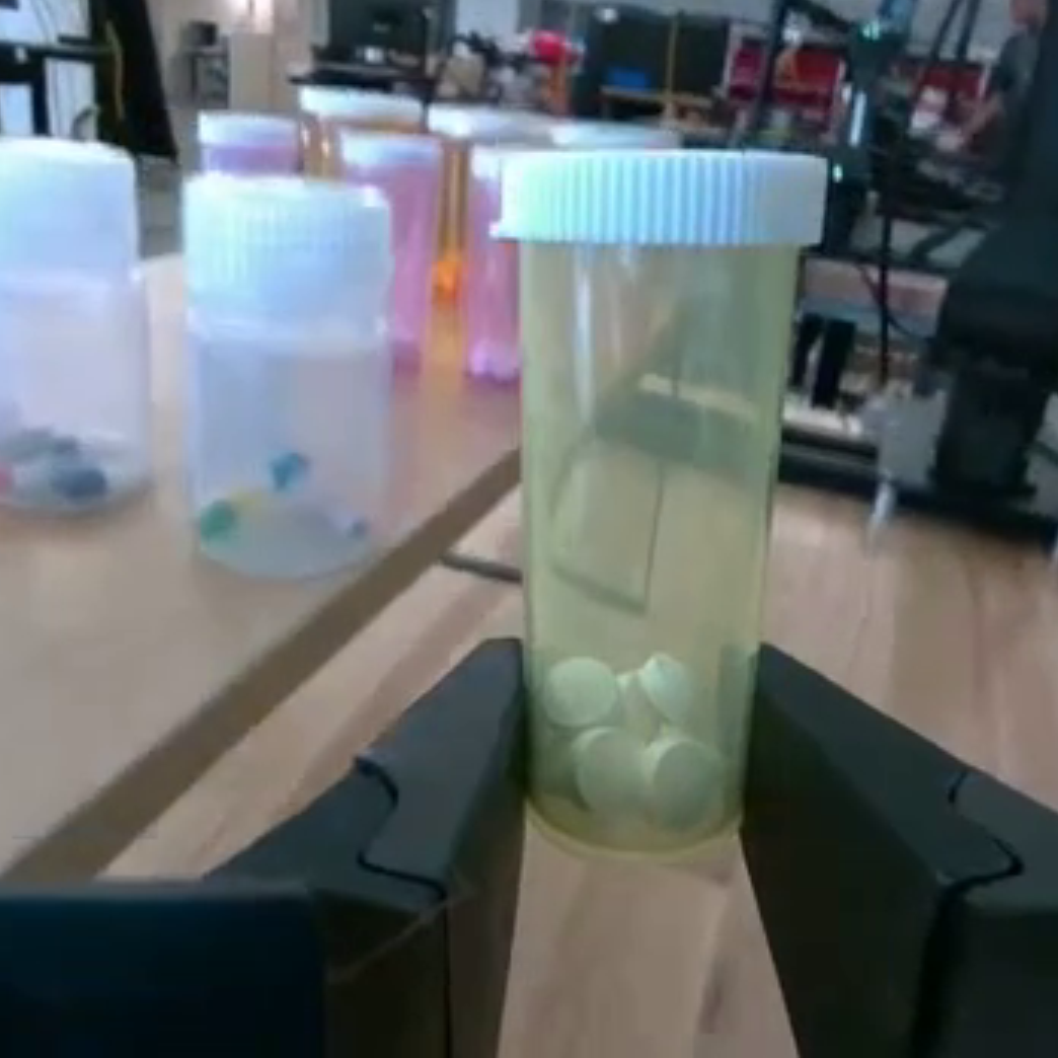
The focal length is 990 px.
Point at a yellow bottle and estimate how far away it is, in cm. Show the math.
Location: (655, 512)
Edges: (658, 150), (658, 852)
Size in the image = 852 - 150 = 702 px
Real size ≈ 6.1 cm
Depth = focal length · real size / size in the image = 990 · 6.1 / 702 = 8.6 cm
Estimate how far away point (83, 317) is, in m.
0.163
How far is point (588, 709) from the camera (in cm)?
8.9
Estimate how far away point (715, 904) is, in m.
0.302
